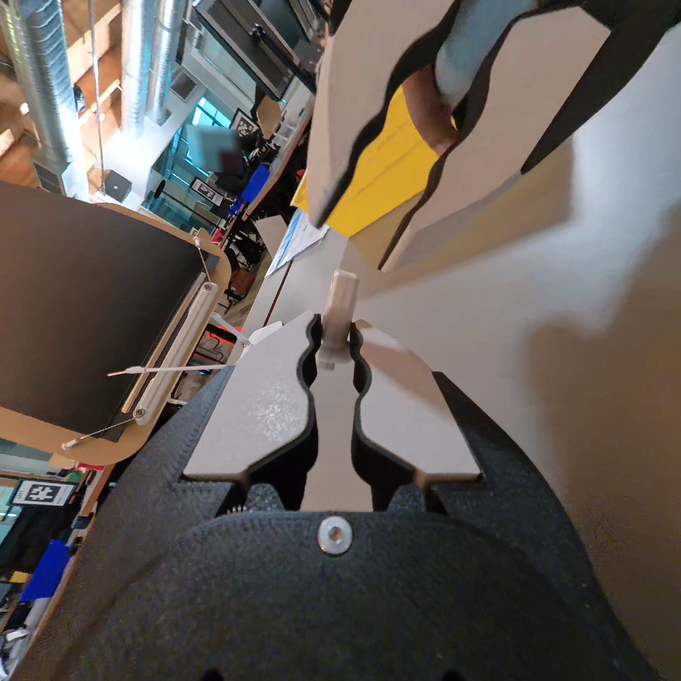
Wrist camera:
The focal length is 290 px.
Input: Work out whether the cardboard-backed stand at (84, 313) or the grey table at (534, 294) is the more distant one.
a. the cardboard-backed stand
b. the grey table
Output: a.
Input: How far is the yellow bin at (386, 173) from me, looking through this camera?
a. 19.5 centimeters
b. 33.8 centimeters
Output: b.
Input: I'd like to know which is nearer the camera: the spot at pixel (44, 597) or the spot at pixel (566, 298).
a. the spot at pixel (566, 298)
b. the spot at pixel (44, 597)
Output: a.
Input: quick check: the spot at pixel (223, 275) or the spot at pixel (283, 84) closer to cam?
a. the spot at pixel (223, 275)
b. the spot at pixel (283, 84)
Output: a.
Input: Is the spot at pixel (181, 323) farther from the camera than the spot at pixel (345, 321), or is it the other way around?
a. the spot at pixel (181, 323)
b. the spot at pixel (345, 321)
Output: a.
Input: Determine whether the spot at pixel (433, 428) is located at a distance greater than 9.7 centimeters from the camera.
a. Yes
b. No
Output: b.
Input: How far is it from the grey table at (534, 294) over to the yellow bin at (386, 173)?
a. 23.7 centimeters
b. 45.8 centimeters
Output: a.
